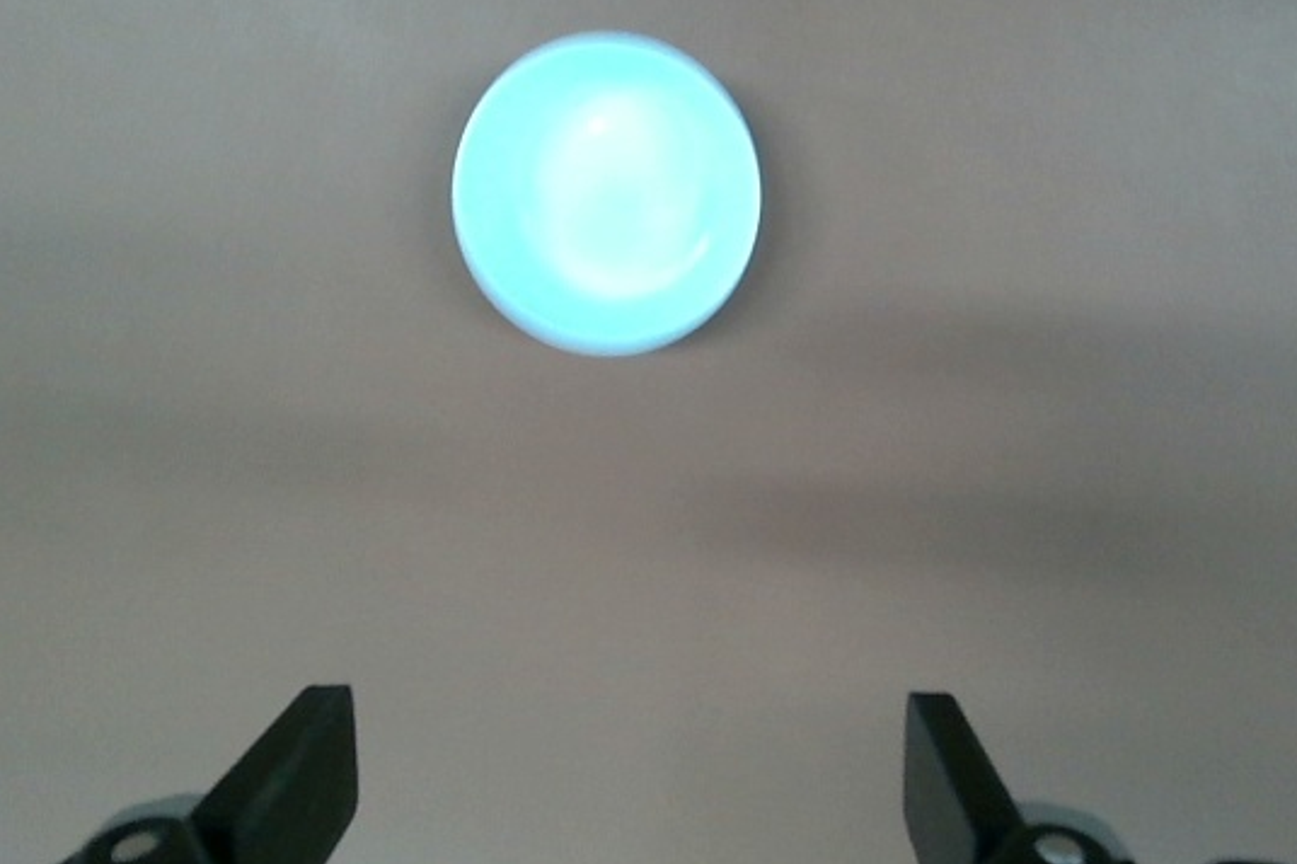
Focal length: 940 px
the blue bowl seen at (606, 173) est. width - 5 inches
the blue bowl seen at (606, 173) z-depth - 16 inches
